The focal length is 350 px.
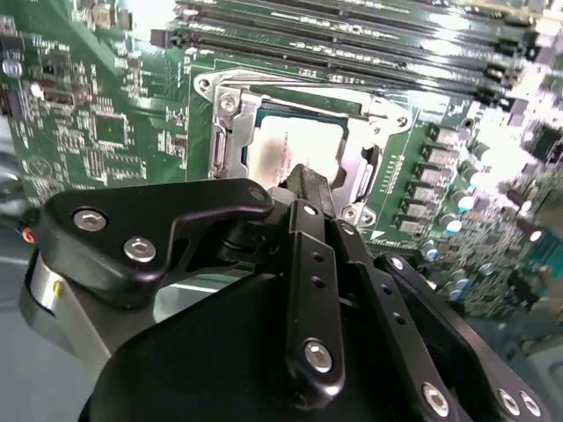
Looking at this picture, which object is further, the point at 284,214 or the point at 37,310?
the point at 284,214

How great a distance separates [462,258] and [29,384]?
0.764 feet

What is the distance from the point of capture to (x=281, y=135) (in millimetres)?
163

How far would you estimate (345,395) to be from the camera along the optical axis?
0.067 metres

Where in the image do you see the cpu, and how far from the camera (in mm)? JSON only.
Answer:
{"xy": [290, 145], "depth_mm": 165}

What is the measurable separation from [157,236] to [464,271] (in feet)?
0.650

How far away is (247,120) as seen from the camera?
0.162 meters

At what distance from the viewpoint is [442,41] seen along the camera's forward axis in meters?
0.147

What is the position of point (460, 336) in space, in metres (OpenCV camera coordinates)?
(0.051, 0.036, 0.098)

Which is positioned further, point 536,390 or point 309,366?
point 536,390

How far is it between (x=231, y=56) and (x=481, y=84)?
0.368 ft

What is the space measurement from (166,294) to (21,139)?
114 mm

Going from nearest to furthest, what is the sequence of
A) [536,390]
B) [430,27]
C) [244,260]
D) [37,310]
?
[37,310] < [244,260] < [430,27] < [536,390]

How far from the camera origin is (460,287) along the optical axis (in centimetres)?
21.0

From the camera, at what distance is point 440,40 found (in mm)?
147

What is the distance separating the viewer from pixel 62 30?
0.151 m

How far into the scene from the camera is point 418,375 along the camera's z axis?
0.230 feet

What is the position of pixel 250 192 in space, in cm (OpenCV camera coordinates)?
(-1.0, -0.5, 11.8)
